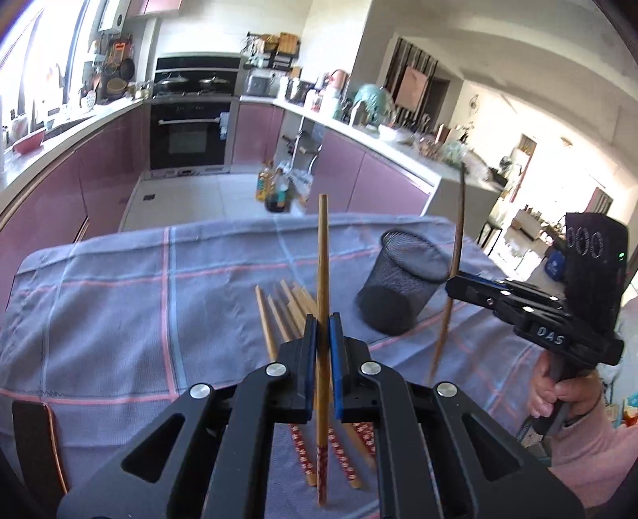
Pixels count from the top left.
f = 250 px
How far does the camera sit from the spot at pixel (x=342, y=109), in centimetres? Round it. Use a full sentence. The depth of the spot at pixel (x=342, y=109) is 134cm.
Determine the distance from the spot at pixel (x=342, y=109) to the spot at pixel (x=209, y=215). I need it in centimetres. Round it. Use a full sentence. A straight line from the spot at pixel (x=342, y=109) to the spot at pixel (x=209, y=215) would be 115cm long.
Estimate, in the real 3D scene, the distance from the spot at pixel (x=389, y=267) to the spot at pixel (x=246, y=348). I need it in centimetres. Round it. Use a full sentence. Going straight from the spot at pixel (x=389, y=267) to the spot at pixel (x=246, y=348) covers 16cm.
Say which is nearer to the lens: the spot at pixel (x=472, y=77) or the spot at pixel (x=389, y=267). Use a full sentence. Between the spot at pixel (x=472, y=77) and the spot at pixel (x=389, y=267), the one that comes first in depth is the spot at pixel (x=389, y=267).
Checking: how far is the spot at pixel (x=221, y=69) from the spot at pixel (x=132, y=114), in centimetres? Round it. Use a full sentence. The estimated distance from the spot at pixel (x=132, y=114) to the spot at pixel (x=221, y=69) is 100cm.
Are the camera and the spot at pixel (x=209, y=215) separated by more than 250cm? no
